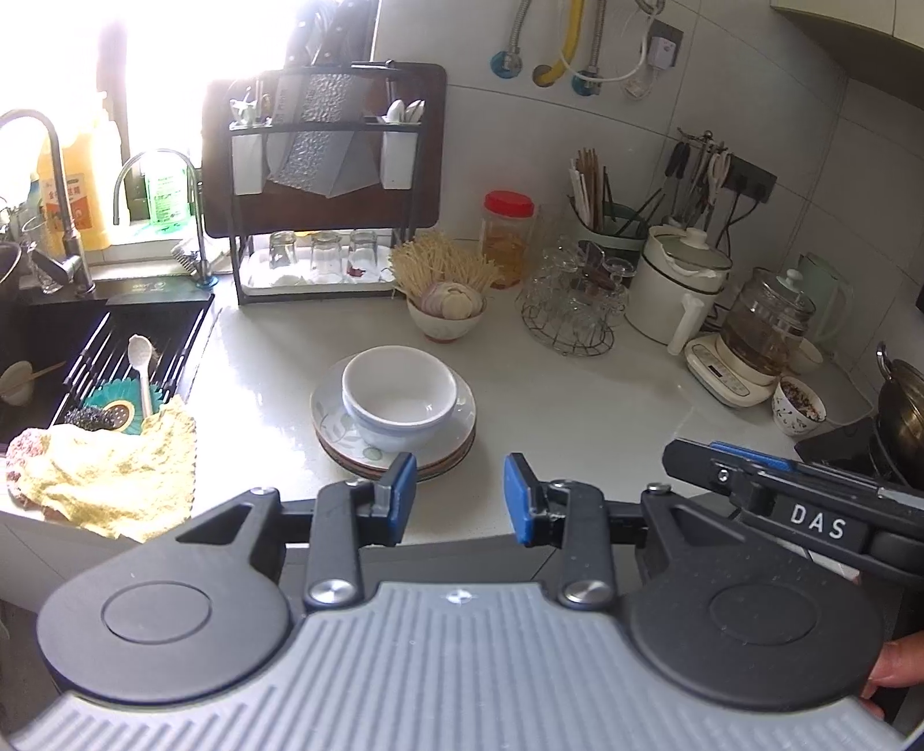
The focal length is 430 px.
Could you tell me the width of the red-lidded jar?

3.6 inches

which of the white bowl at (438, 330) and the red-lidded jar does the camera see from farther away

The red-lidded jar

